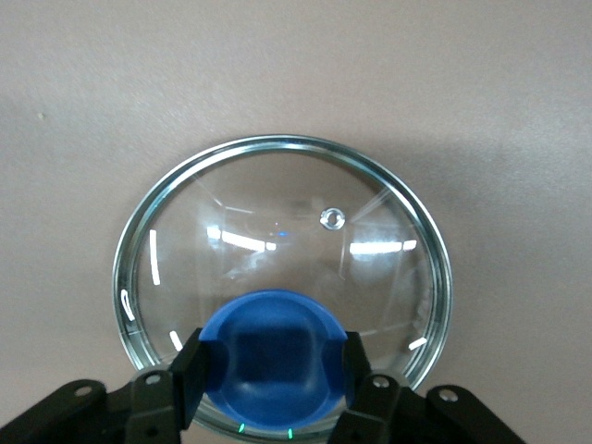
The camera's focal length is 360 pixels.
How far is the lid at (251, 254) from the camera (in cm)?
18.7
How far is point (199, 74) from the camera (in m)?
0.168
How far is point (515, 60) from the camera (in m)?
0.170
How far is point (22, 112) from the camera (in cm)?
17.1
